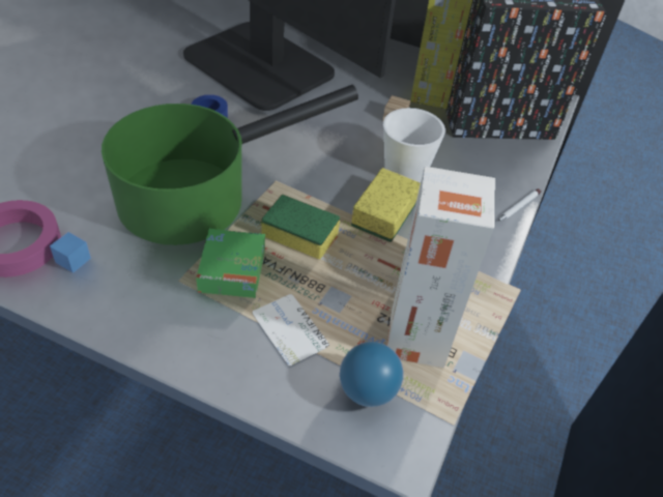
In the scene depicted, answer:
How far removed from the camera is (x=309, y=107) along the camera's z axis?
0.882 meters

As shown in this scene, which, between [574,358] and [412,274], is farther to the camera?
[574,358]

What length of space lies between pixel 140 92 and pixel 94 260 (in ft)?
1.152

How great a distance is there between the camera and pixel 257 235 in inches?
32.76

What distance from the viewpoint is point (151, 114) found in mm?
891

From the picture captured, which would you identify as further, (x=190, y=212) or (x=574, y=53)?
(x=574, y=53)

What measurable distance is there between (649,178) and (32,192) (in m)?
2.218

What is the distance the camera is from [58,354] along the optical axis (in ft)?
5.890

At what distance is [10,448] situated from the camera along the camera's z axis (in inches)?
63.47

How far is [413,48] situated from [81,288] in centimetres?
72.8

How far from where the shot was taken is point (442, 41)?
1.009 meters

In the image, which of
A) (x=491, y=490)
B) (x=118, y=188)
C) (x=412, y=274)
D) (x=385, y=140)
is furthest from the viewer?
(x=491, y=490)

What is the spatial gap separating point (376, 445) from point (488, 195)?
0.276 metres

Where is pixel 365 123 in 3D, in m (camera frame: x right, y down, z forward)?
(0.052, -0.193, 1.050)

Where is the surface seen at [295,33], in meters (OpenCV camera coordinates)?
(-0.064, -0.385, 1.214)

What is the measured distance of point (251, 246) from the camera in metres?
0.819

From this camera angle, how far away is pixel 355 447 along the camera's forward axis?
0.685 meters
